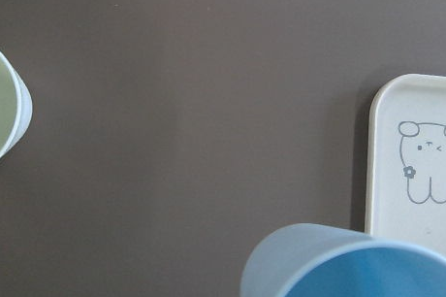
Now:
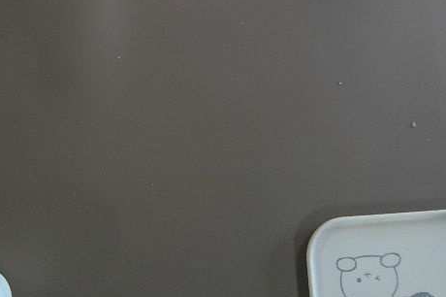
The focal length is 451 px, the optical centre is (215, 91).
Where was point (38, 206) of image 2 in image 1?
[71, 10]
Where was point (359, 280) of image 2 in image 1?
[419, 147]
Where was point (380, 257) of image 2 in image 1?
[444, 127]
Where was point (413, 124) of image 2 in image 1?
out of view
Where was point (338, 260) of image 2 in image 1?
[401, 123]
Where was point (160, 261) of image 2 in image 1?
[207, 95]
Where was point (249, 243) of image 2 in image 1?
[308, 90]
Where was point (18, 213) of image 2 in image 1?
[48, 14]
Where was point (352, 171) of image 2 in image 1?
[426, 31]
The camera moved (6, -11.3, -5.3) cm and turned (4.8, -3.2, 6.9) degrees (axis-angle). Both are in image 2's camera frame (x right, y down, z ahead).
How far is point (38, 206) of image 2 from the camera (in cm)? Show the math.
In image 1: (71, 10)
Lens distortion: small
With the camera's turn undone = (71, 10) rotated by (-4.8, 3.2, -6.9) degrees = (93, 65)
Shift in y = 65 - 206 = -141 px
Pixels from centre = 65 - 91 = -26 px
Depth = (focal length · move down - pixels from centre · move ahead) / shift = (451 · (-11.3) - (-26) · (-5.3)) / (-141) = (-5096.3 - 137.8) / (-141) = -5234.1 / (-141) = 37.1 cm
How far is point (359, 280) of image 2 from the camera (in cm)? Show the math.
In image 1: (419, 147)
Lens distortion: small
With the camera's turn undone = (419, 147) rotated by (-4.8, 3.2, -6.9) degrees = (461, 160)
Shift in y = 160 - 280 = -120 px
Pixels from centre = 160 - 91 = 69 px
Depth = (focal length · move down - pixels from centre · move ahead) / shift = (451 · (-11.3) - 69 · (-5.3)) / (-120) = (-5096.3 - (-365.7)) / (-120) = -4730.6 / (-120) = 39.4 cm
